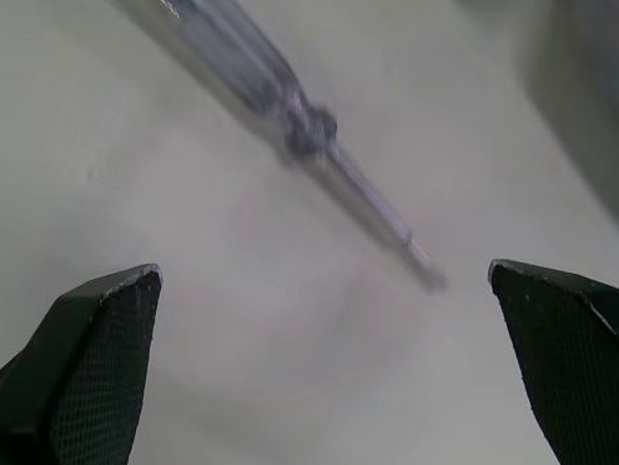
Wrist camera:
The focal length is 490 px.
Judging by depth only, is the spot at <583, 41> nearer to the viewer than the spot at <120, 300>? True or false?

false

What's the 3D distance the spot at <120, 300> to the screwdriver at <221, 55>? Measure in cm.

5.8 centimetres

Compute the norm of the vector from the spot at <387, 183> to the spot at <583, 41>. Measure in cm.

5.8 centimetres

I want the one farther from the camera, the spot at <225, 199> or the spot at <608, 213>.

the spot at <608, 213>

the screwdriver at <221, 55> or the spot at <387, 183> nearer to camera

the screwdriver at <221, 55>

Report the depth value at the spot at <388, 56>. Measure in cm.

11.6 centimetres

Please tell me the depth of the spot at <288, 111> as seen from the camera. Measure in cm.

11.4 centimetres

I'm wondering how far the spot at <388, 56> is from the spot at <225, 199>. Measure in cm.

5.1 centimetres

